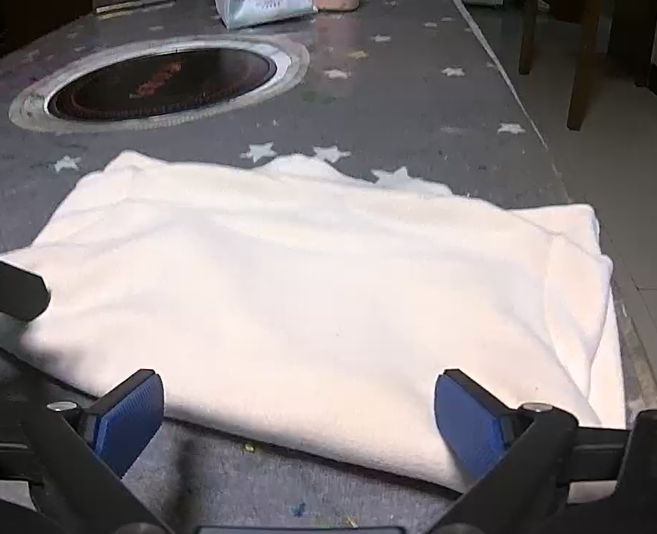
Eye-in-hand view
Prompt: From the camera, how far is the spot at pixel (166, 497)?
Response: Close to 6.3 in.

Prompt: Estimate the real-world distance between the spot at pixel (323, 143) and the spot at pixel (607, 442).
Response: Roughly 12.1 in.

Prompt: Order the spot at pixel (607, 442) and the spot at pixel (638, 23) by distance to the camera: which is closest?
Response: Pretty sure it's the spot at pixel (607, 442).

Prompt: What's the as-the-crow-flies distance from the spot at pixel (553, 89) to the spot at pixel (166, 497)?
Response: Straight line: 105.9 in.

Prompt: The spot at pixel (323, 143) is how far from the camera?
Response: Depth: 14.4 in.

